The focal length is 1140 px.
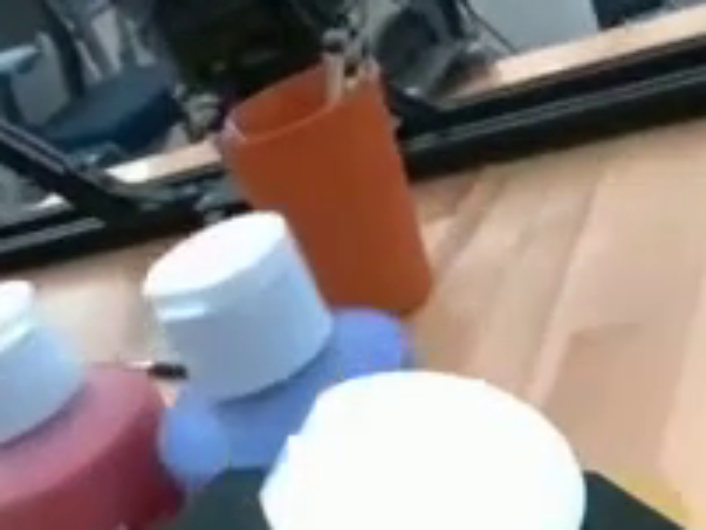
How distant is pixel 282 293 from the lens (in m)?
0.187

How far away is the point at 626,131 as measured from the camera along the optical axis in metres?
0.621

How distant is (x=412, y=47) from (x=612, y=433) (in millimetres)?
447

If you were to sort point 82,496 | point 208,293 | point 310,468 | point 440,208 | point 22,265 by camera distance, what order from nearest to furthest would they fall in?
1. point 310,468
2. point 208,293
3. point 82,496
4. point 440,208
5. point 22,265

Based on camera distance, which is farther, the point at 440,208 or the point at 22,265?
the point at 22,265

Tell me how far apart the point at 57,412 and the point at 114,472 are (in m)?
0.017

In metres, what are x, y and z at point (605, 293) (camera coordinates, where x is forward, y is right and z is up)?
(0.478, 0.105, -0.012)

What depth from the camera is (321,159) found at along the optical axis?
1.603 ft

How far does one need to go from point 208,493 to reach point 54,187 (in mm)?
721

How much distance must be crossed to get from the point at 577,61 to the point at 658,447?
0.427 meters

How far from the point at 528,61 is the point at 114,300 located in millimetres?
328

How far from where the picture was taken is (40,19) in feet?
10.507

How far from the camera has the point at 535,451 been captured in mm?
98

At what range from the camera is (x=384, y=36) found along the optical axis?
2.532ft

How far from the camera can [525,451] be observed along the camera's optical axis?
0.321ft

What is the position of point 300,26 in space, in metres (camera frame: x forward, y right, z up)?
(0.644, -0.030, 0.132)

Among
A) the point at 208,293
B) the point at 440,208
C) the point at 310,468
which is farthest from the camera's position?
the point at 440,208

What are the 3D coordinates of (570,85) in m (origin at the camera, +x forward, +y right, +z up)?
(0.668, 0.125, 0.102)

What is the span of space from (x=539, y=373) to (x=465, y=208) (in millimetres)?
191

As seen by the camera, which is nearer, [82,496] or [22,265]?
[82,496]

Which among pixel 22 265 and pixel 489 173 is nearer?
pixel 489 173

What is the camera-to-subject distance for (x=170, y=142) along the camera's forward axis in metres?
2.692

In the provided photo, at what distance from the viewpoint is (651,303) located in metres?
0.459
